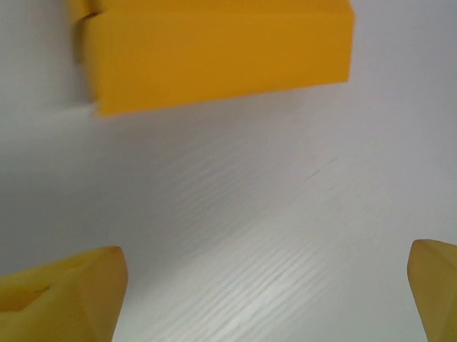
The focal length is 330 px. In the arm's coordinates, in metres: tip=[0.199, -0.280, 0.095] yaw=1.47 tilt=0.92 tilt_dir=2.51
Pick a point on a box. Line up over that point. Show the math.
Box: at (183, 20)
Where the gripper would land: (169, 253)
Offset right in the picture ≈ -0.018 m (measured in the arm's xy plane; from this camera angle, the point appears right of the landing spot)
Offset up in the picture ≈ 0.091 m
Picture right, in the arm's axes = (cos(yaw), sin(yaw)) = (cos(1.47), sin(1.47)) = (0.101, 0.995)
Picture up, in the arm's axes = (-sin(yaw), cos(yaw)) = (-0.995, 0.101)
Move = offset right × picture right + offset up × picture up = -0.018 × (0.101, 0.995) + 0.091 × (-0.995, 0.101) = (-0.092, -0.009) m
New position = tip + move = (0.199, -0.280) + (-0.092, -0.009) = (0.107, -0.289) m
Distance to move = √((-0.092)² + (-0.009)²) = 0.092 m
Lined up before the move (within 0.02 m)? 0.092 ≥ 0.02, so no
